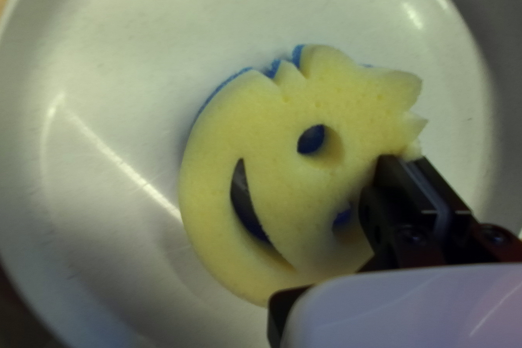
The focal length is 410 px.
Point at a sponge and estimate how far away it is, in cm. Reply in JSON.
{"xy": [253, 119], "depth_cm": 15.2}
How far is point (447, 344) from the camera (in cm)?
6.6
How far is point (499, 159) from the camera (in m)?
0.21
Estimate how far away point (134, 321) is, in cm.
20.9
